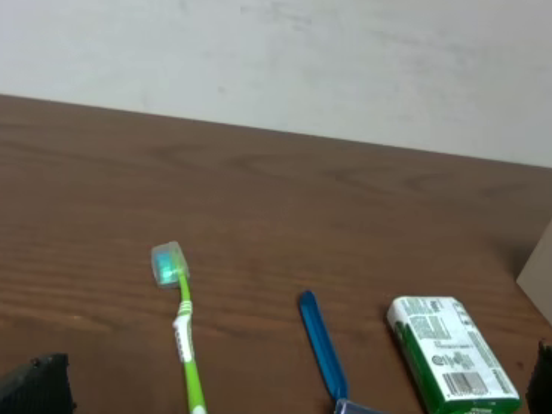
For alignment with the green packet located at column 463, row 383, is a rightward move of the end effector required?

yes

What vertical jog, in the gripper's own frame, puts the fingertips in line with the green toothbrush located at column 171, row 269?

down by 121 mm

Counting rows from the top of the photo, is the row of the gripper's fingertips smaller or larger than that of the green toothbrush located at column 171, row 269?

larger

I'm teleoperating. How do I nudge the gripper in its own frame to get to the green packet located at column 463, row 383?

right by 104 mm, down by 151 mm, forward by 141 mm

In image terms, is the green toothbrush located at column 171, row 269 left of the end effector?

yes

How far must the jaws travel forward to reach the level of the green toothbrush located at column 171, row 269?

219 mm

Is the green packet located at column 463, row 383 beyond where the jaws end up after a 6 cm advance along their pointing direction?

yes

